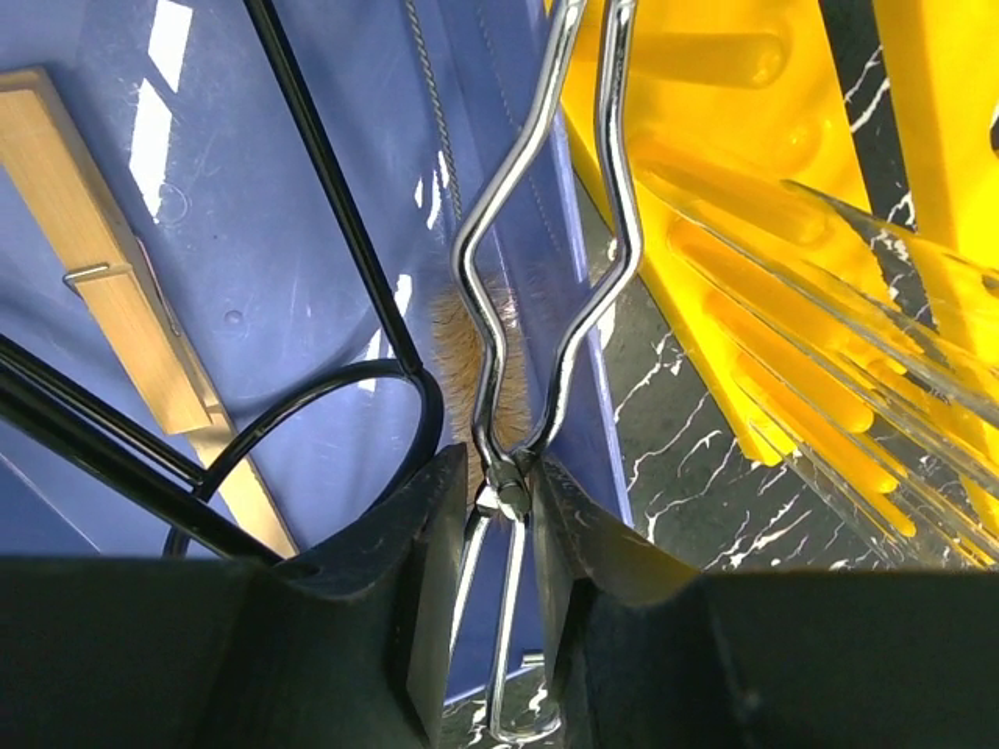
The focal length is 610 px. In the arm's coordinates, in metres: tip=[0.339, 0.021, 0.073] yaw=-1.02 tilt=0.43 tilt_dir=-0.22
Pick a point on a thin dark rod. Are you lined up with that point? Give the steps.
Thin dark rod: at (334, 183)
Where the gripper would land: (493, 459)
Error right in the image ≈ -0.027 m
Error up in the image ≈ 0.058 m
Image right, in the arm's axes = (cos(yaw), sin(yaw)) = (cos(-1.02), sin(-1.02)) = (0.523, -0.852)
Image up, in the arm's axes = (-sin(yaw), cos(yaw)) = (0.852, 0.523)
Move = error right × image right + error up × image up = -0.027 × (0.523, -0.852) + 0.058 × (0.852, 0.523) = (0.035, 0.053) m
New position = tip + move = (0.339, 0.021) + (0.035, 0.053) = (0.374, 0.074) m
Distance to move = √(0.035² + 0.053²) = 0.064 m
Lined up (within 0.02 m)? 0.064 ≥ 0.02, so no
